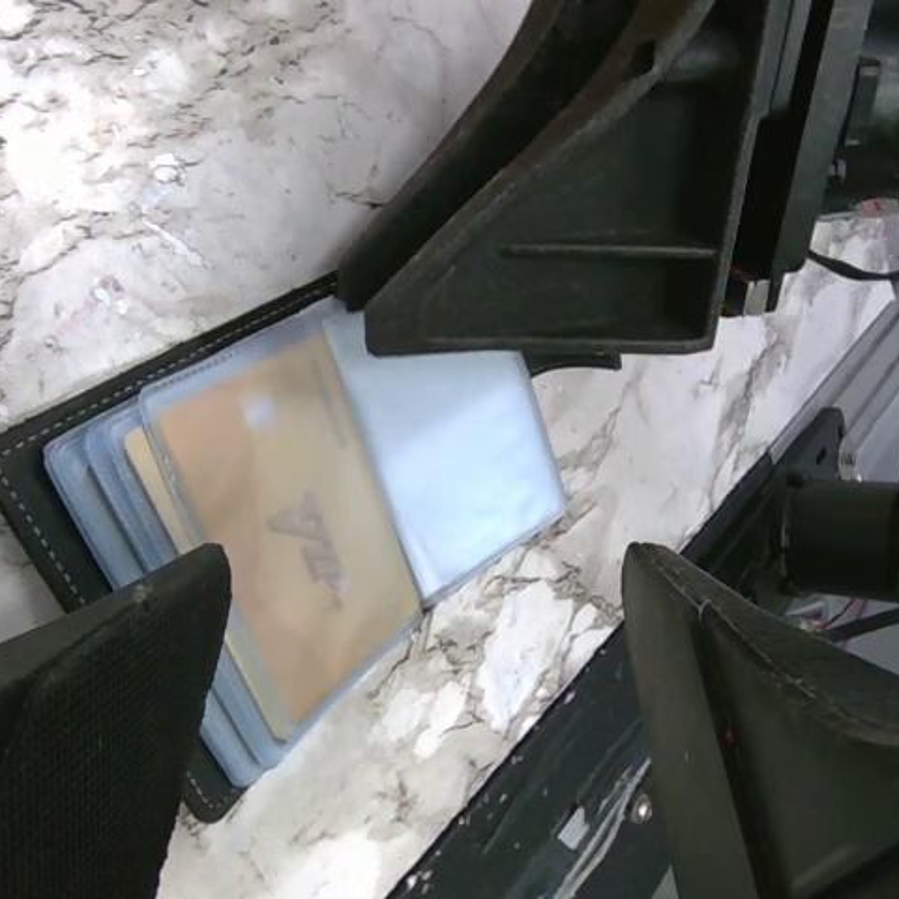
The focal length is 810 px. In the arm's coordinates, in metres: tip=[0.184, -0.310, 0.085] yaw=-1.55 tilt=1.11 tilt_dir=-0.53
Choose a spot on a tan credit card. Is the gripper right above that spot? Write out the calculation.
Tan credit card: at (261, 439)
Spot straight below the gripper: (243, 537)
Offset right in the image ≈ 0.006 m
Offset up in the image ≈ 0.024 m
Image right, in the arm's axes = (cos(yaw), sin(yaw)) = (cos(-1.55), sin(-1.55)) = (0.021, -1.000)
Image up, in the arm's axes = (-sin(yaw), cos(yaw)) = (1.000, 0.021)
Move = offset right × image right + offset up × image up = 0.006 × (0.021, -1.000) + 0.024 × (1.000, 0.021) = (0.024, -0.005) m
Goal = tip + move = (0.184, -0.310) + (0.024, -0.005) = (0.208, -0.315) m
Distance to move = √(0.024² + (-0.005)²) = 0.025 m
Lined up (within 0.02 m)? 0.025 ≥ 0.02, so no
